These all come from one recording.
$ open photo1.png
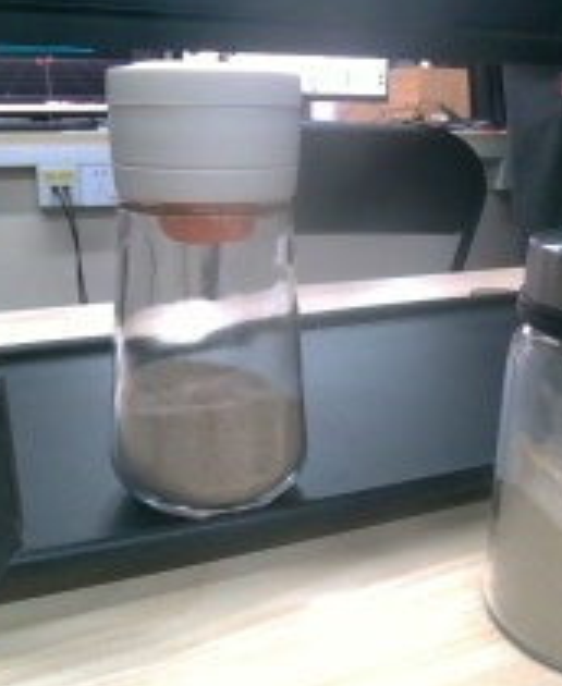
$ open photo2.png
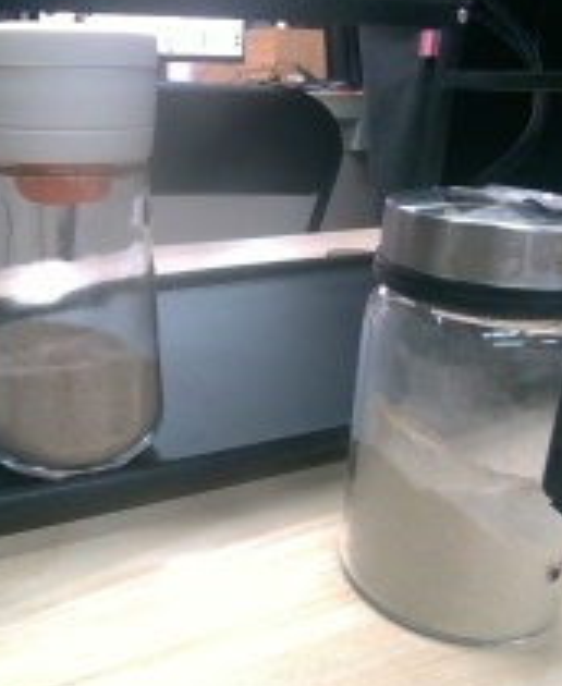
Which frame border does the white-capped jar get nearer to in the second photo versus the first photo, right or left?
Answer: left
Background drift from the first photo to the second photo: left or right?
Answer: left
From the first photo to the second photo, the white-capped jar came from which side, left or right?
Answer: right
